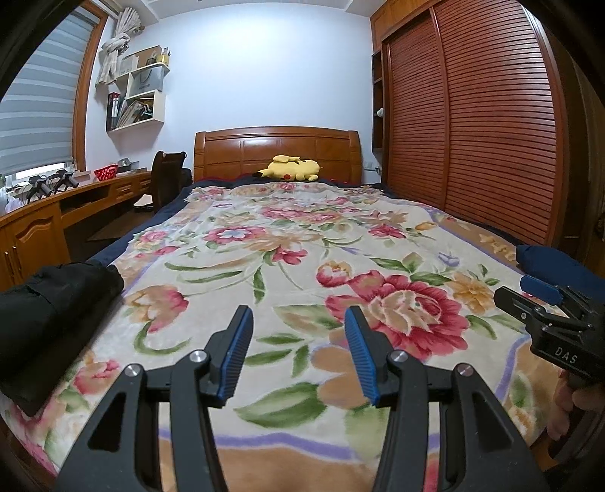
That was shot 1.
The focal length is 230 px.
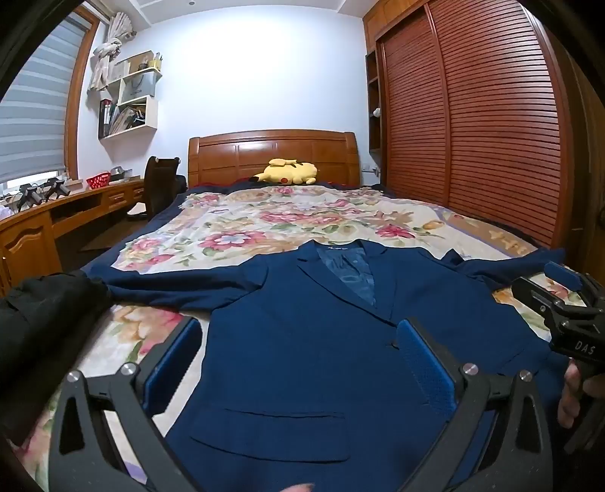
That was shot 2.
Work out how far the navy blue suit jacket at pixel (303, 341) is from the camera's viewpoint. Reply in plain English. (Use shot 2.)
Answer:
The navy blue suit jacket at pixel (303, 341) has a depth from the camera of 0.3 metres.
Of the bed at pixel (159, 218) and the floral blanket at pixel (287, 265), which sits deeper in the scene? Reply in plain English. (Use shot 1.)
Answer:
Of the two, the bed at pixel (159, 218) and the floral blanket at pixel (287, 265), the farther is the bed.
